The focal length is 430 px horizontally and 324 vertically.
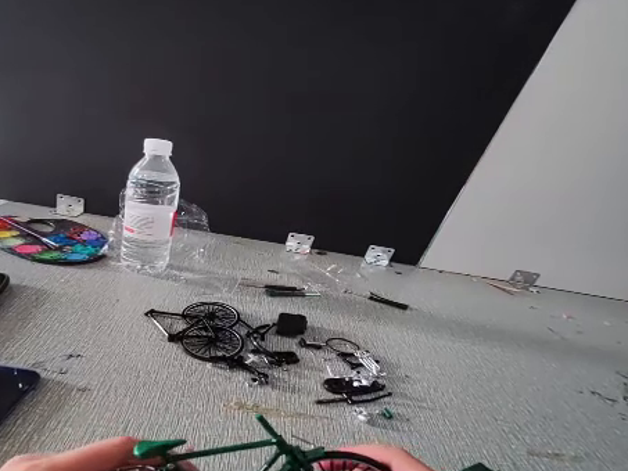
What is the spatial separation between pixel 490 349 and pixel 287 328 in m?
0.28

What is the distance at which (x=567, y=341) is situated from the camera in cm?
66.8

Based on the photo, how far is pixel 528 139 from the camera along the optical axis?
0.74 meters

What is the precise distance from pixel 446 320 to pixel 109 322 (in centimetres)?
45.6

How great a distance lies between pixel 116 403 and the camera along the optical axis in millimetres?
315

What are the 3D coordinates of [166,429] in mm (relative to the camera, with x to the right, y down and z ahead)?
(-114, 200, 302)

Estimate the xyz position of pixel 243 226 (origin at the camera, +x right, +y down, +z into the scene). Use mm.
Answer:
(-130, -20, 781)

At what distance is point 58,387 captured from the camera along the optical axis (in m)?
0.32

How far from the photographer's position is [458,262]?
86.3 centimetres

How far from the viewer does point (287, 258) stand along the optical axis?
2.414ft

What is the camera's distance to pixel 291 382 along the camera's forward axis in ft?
1.30

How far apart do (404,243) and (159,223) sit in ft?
1.53

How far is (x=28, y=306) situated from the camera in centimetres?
41.8

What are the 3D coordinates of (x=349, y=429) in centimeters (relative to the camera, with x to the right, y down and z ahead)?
(3.1, 22.2, 35.5)

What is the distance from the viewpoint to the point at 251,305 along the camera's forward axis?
528mm
